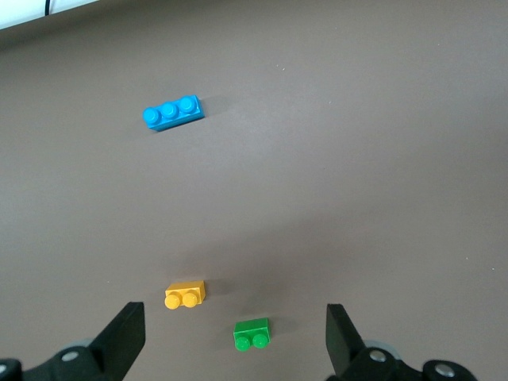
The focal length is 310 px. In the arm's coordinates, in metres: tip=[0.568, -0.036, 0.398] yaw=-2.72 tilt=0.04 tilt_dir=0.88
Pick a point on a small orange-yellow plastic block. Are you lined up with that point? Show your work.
Small orange-yellow plastic block: pixel (187, 294)
Going straight down, the gripper lands at: (259, 204)
Error right in the picture ≈ -0.125 m
Error up in the picture ≈ -0.148 m
Picture right, in the arm's axes = (cos(yaw), sin(yaw)) = (cos(-2.72), sin(-2.72)) = (-0.912, -0.409)
Picture up, in the arm's axes = (-sin(yaw), cos(yaw)) = (0.409, -0.912)
Move = error right * picture right + error up * picture up = -0.125 * (-0.912, -0.409) + (-0.148) * (0.409, -0.912) = (0.053, 0.186) m
Goal = tip + move = (0.568, -0.036) + (0.053, 0.186) = (0.621, 0.150) m
Distance to move = sqrt(0.053^2 + 0.186^2) = 0.193 m
Lined up (within 0.02 m)? 0.193 >= 0.02, so no
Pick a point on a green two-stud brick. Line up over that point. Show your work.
Green two-stud brick: pixel (251, 332)
Going straight down, the gripper lands at: (259, 204)
Error right in the picture ≈ -0.017 m
Error up in the picture ≈ -0.226 m
Picture right, in the arm's axes = (cos(yaw), sin(yaw)) = (cos(-2.72), sin(-2.72)) = (-0.912, -0.409)
Picture up, in the arm's axes = (-sin(yaw), cos(yaw)) = (0.409, -0.912)
Move = error right * picture right + error up * picture up = -0.017 * (-0.912, -0.409) + (-0.226) * (0.409, -0.912) = (-0.077, 0.213) m
Goal = tip + move = (0.568, -0.036) + (-0.077, 0.213) = (0.491, 0.177) m
Distance to move = sqrt((-0.077)^2 + 0.213^2) = 0.226 m
Already lined up (within 0.02 m)? 0.226 >= 0.02, so no
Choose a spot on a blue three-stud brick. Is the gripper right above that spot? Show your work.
Blue three-stud brick: pixel (184, 110)
Going straight down, the gripper lands at: (259, 204)
Error right in the picture ≈ -0.124 m
Error up in the picture ≈ 0.165 m
Picture right, in the arm's axes = (cos(yaw), sin(yaw)) = (cos(-2.72), sin(-2.72)) = (-0.912, -0.409)
Picture up, in the arm's axes = (-sin(yaw), cos(yaw)) = (0.409, -0.912)
Move = error right * picture right + error up * picture up = -0.124 * (-0.912, -0.409) + 0.165 * (0.409, -0.912) = (0.181, -0.100) m
Goal = tip + move = (0.568, -0.036) + (0.181, -0.100) = (0.749, -0.136) m
Distance to move = sqrt(0.181^2 + (-0.100)^2) = 0.207 m
Lined up (within 0.02 m)? 0.207 >= 0.02, so no
